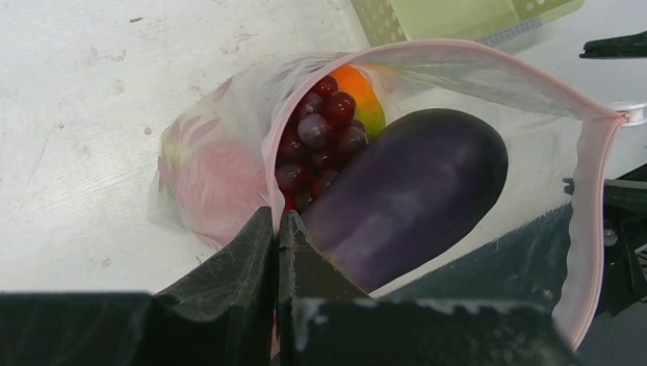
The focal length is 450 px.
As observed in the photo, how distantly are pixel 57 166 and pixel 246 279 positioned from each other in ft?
1.25

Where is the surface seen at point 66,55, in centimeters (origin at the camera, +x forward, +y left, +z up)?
(39.9, 24.0, 11.9)

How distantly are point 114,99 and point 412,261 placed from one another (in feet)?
1.06

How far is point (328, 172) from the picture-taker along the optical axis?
9.91 inches

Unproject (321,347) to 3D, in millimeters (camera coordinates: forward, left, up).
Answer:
(31, 0, -11)

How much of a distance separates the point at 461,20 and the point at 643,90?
0.863 ft

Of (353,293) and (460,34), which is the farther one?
(460,34)

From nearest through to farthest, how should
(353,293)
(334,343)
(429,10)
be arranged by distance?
(334,343), (353,293), (429,10)

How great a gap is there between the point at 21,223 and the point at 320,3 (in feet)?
1.18

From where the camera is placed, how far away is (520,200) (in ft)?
1.71

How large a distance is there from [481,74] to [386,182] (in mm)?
67

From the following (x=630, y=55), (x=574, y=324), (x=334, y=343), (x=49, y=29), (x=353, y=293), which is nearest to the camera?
(x=334, y=343)

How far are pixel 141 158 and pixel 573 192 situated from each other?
13.83 inches

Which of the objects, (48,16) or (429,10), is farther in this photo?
(429,10)

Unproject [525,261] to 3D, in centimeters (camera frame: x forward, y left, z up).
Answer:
(51.5, -22.3, -8.7)

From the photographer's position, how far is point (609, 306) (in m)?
0.54

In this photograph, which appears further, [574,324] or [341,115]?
[341,115]

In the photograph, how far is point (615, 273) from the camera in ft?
1.77

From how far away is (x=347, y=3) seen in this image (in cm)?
48.0

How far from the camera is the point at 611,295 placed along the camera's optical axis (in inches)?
21.20

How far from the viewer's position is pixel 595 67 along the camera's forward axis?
56.4 cm

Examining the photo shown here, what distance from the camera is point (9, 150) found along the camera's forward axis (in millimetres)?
381

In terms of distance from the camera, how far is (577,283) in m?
0.19
